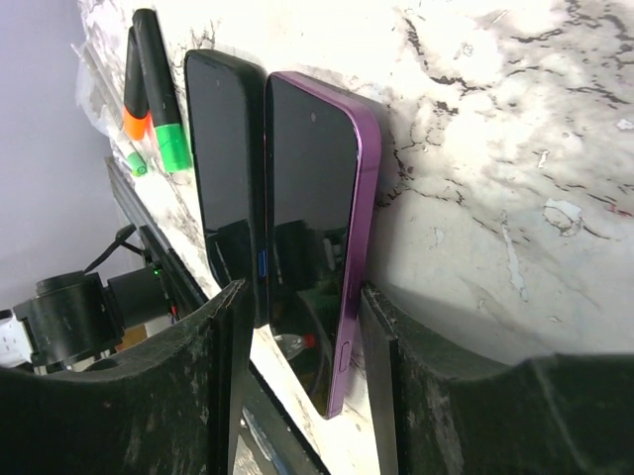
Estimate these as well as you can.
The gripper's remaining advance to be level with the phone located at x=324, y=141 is 2 cm.
